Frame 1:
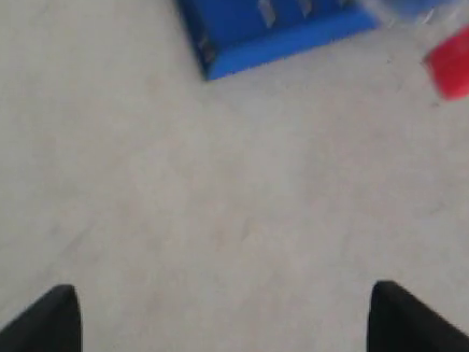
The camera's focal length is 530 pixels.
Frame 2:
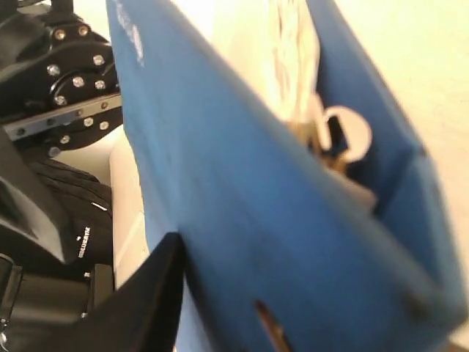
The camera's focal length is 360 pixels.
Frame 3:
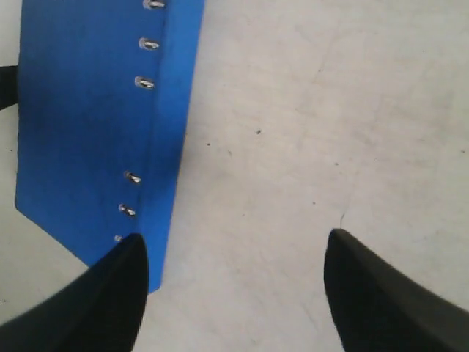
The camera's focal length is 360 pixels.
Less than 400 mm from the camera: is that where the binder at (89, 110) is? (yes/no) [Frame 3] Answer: yes
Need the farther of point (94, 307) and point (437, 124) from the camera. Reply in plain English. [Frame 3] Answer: Out of point (94, 307) and point (437, 124), the one further from the camera is point (437, 124).
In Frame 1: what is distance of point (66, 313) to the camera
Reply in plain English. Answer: From the lens, point (66, 313) is about 101 mm away.
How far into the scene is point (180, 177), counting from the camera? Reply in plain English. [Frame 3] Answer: The distance between the lens and point (180, 177) is 203 mm.
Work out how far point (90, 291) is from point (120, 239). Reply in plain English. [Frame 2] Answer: The straight-line distance between point (90, 291) and point (120, 239) is 100 mm.
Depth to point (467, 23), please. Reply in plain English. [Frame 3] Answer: Point (467, 23) has a depth from the camera of 118 mm.
